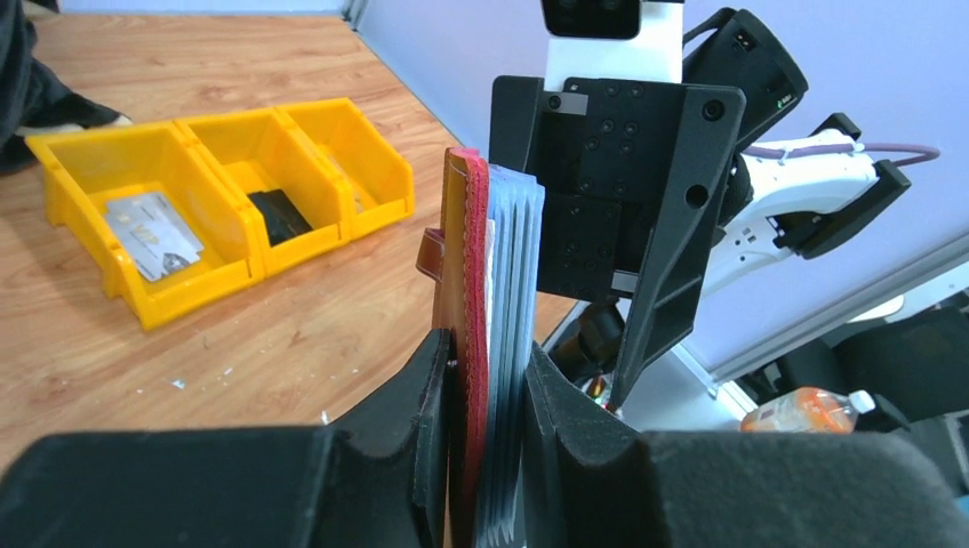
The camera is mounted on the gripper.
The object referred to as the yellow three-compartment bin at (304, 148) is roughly 36.4 centimetres long.
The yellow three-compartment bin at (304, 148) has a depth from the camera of 57.4 centimetres.
